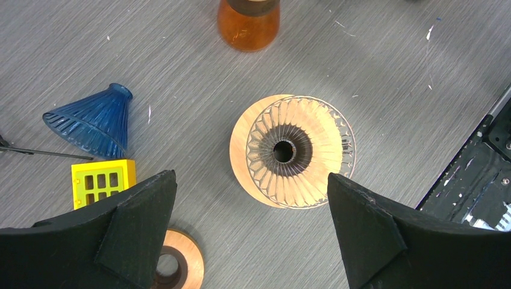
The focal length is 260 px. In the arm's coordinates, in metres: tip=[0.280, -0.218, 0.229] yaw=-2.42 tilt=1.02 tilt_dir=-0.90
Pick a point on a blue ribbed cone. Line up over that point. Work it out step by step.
Blue ribbed cone: at (87, 121)
Where the gripper would land: (243, 180)
Gap right in the picture ≈ -0.163 m
Gap up in the picture ≈ 0.061 m
Picture right, in the arm's axes = (cos(yaw), sin(yaw)) = (cos(-2.42), sin(-2.42)) = (-0.751, -0.661)
Picture up, in the arm's axes = (-sin(yaw), cos(yaw)) = (0.661, -0.751)
Move = gap right × picture right + gap up × picture up = -0.163 × (-0.751, -0.661) + 0.061 × (0.661, -0.751) = (0.163, 0.062) m
New position = tip + move = (0.280, -0.218) + (0.163, 0.062) = (0.443, -0.156) m
Length of the move = √(0.163² + 0.062²) = 0.174 m
Lined up to begin with (within 0.02 m)? 0.174 ≥ 0.02, so no
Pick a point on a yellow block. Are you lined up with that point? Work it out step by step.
Yellow block: at (102, 177)
Where the gripper would land: (243, 180)
Gap right in the picture ≈ -0.168 m
Gap up in the picture ≈ 0.004 m
Picture right, in the arm's axes = (cos(yaw), sin(yaw)) = (cos(-2.42), sin(-2.42)) = (-0.751, -0.661)
Picture up, in the arm's axes = (-sin(yaw), cos(yaw)) = (0.661, -0.751)
Move = gap right × picture right + gap up × picture up = -0.168 × (-0.751, -0.661) + 0.004 × (0.661, -0.751) = (0.129, 0.108) m
New position = tip + move = (0.280, -0.218) + (0.129, 0.108) = (0.409, -0.110) m
Length of the move = √(0.129² + 0.108²) = 0.168 m
Lined up (within 0.02 m)? 0.168 ≥ 0.02, so no
